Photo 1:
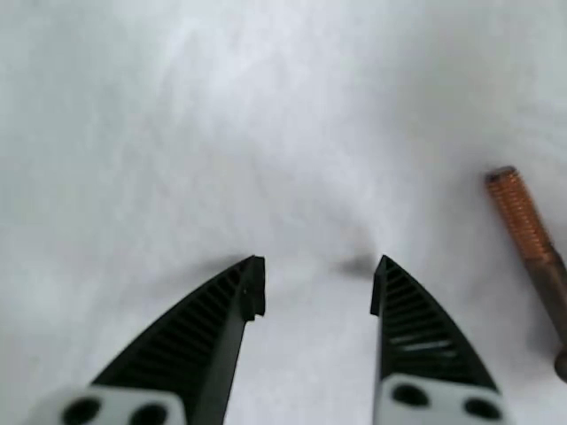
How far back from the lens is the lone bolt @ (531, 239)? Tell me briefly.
Close to 11.9 centimeters.
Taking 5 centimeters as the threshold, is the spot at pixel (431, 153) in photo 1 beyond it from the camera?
yes
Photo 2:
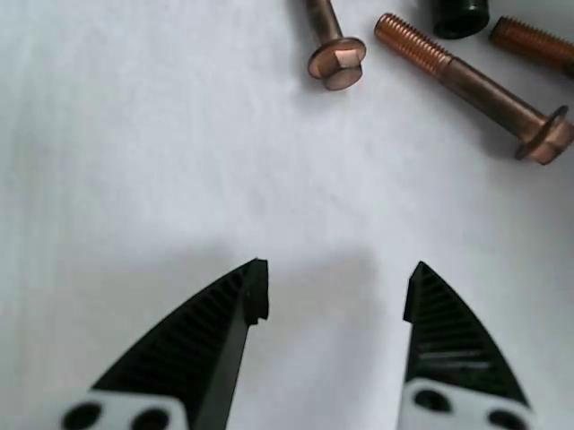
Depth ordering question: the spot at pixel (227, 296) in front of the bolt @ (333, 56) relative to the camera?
yes
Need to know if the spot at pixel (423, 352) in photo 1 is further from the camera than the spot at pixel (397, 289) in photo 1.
no
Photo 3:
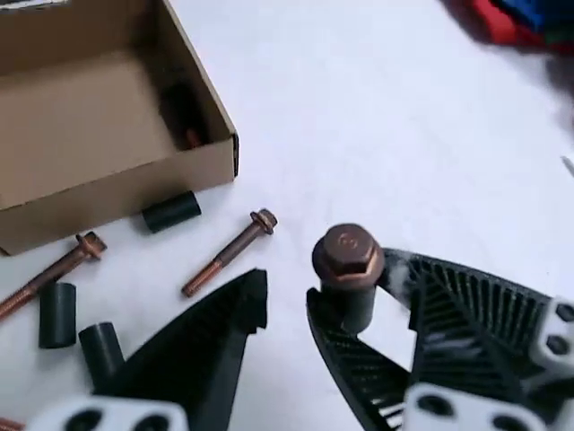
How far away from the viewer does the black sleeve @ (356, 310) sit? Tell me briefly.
It's about 12.9 centimeters away.
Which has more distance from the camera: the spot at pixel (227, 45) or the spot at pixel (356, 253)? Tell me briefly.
The spot at pixel (227, 45).
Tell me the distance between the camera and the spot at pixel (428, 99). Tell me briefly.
Roughly 34.0 centimeters from the viewpoint.
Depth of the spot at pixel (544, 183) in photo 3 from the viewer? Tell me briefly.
It's roughly 31.7 centimeters from the lens.
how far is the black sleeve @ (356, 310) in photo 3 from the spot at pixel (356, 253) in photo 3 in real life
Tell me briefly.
About 2.5 centimeters, straight-line.
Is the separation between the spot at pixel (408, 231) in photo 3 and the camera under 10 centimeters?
no
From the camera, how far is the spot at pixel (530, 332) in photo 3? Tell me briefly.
Approximately 11.6 centimeters.
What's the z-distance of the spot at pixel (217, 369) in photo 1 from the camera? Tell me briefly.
Its depth is about 9.0 centimeters.
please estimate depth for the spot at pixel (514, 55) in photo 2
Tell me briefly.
14.1 centimeters or so.
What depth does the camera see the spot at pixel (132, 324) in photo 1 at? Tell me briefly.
Roughly 12.7 centimeters.
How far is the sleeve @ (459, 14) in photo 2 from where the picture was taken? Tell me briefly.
It's about 13.1 centimeters away.
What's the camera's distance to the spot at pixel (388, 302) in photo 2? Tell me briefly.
That's 13.3 centimeters.
